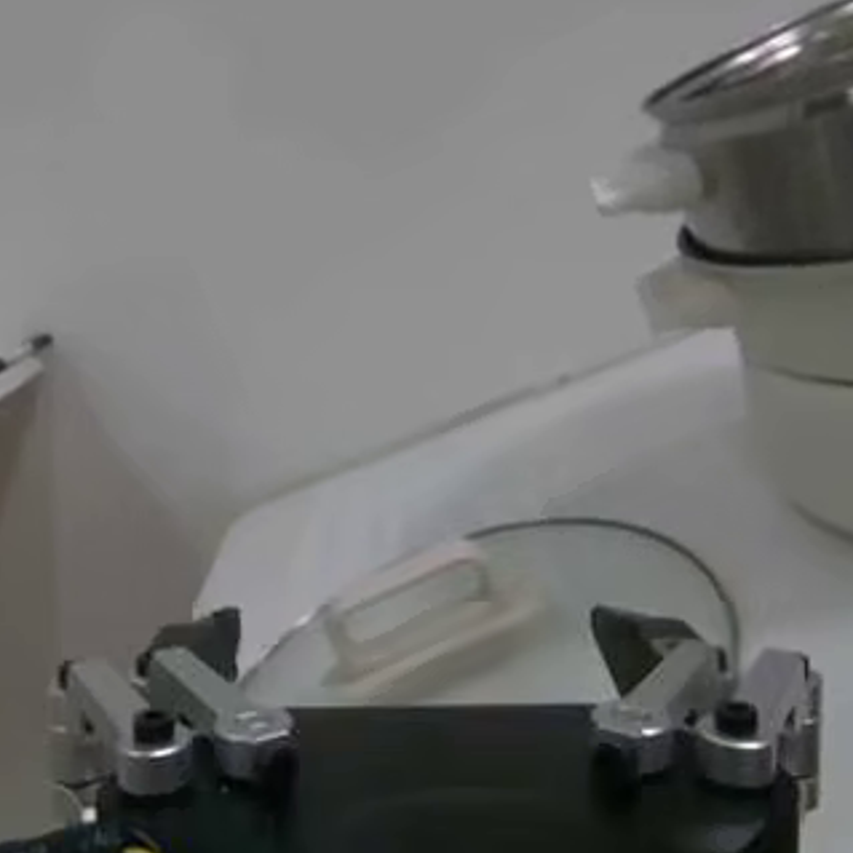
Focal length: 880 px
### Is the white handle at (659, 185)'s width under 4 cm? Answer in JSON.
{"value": false}

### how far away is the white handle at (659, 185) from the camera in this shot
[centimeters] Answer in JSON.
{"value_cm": 39.3}

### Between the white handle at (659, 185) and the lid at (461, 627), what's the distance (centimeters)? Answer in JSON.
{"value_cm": 22.8}

